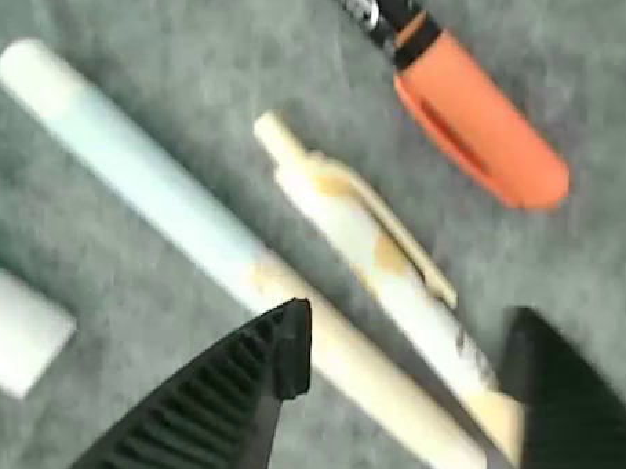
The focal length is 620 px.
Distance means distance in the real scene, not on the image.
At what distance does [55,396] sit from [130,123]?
75 millimetres

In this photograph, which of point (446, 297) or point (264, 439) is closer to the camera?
point (264, 439)

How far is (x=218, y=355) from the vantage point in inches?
4.31

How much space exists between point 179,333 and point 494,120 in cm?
8.8

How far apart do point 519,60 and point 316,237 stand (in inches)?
2.26

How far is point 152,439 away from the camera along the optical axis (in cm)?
9.2

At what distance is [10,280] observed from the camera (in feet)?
0.47

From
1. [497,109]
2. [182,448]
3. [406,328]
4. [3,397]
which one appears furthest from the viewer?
[3,397]

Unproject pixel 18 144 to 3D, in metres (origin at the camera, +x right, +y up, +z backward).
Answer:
(-0.063, 0.019, -0.139)

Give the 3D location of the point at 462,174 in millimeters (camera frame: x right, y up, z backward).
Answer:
(32, 13, -132)

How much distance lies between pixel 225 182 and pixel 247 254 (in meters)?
0.02

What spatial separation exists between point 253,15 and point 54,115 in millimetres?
44

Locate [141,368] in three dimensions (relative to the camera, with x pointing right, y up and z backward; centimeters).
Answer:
(-4.2, -3.3, -15.8)

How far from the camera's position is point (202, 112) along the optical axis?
0.13 m

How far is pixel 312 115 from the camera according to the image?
130 millimetres

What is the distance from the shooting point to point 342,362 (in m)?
0.14

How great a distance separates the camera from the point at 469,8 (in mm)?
120

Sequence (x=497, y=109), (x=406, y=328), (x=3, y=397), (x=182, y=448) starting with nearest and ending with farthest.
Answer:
(x=182, y=448) → (x=497, y=109) → (x=406, y=328) → (x=3, y=397)

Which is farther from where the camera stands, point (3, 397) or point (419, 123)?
point (3, 397)

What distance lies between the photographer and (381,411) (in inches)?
5.71

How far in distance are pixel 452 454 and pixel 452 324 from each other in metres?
0.04

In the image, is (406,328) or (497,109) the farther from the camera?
(406,328)

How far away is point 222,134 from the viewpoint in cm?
13.4
